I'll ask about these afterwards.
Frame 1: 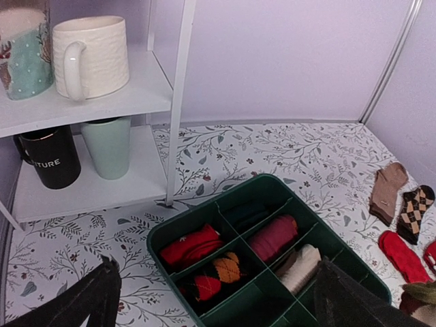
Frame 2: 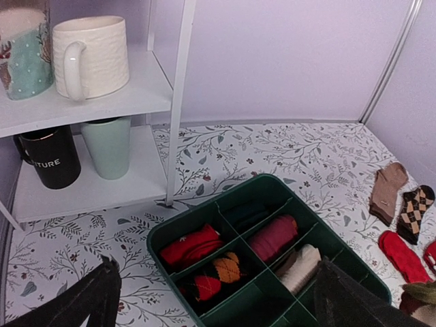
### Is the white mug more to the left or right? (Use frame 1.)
left

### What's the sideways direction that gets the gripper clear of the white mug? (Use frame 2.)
right

